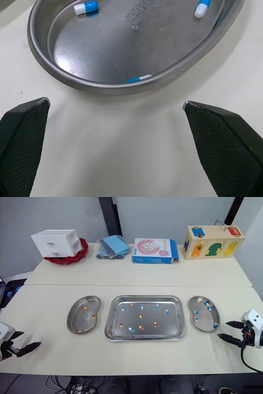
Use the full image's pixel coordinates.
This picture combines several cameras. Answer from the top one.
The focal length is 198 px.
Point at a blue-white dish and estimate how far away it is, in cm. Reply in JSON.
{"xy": [107, 45], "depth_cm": 14.9}
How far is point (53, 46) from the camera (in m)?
0.150
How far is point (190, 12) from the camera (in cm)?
15.0
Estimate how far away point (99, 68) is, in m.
0.143
